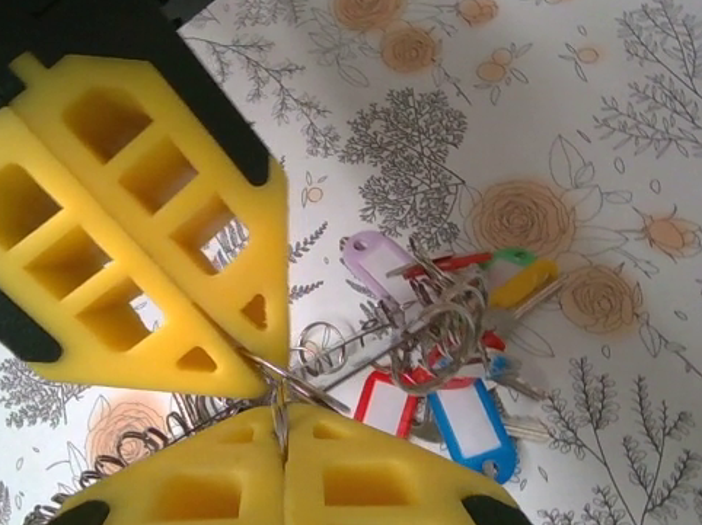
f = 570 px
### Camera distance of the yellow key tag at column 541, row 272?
22.6cm

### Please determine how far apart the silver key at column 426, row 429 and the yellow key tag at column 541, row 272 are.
7.7cm

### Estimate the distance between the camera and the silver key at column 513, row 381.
21.6cm

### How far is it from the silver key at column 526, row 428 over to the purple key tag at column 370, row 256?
9.0cm

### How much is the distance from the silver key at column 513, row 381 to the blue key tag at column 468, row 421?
2.3cm

